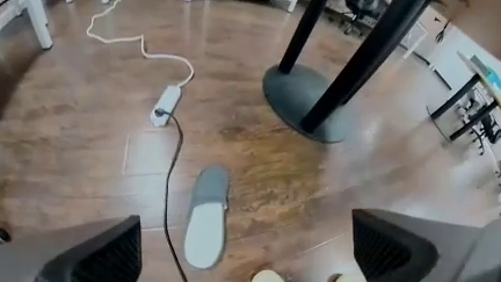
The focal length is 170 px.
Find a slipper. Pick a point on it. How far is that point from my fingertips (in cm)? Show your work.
Where the fingertips would meet: pixel (257, 208), depth ≈ 11.0 cm
Slipper: pixel (205, 217), depth ≈ 53.0 cm
Forward = object depth − fingertip depth = 53.0 − 11.0 = 42.0 cm
Right of the fingertips ≈ -13.9 cm
Down from the fingertips ≈ 24.0 cm
Distance = √(forward² + right² + down²) = √(42.0² + (-13.9)² + 24.0²) = 50.3 cm
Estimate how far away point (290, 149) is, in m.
0.817
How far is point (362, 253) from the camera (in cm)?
9.1
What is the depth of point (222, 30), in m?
1.285
